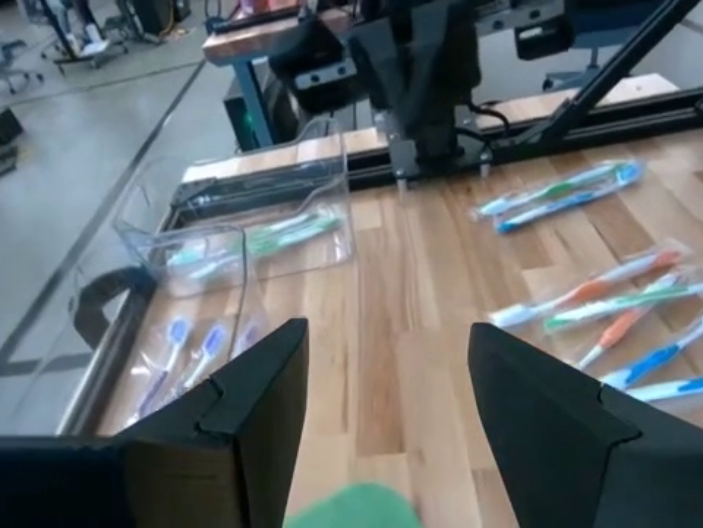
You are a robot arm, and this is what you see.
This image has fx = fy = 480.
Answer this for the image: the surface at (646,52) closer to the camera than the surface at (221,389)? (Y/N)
N
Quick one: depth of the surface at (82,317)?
51.8 cm
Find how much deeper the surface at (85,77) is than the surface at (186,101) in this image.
115.3 cm
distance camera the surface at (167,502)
4.0 cm
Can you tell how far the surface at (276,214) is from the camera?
63.5 cm
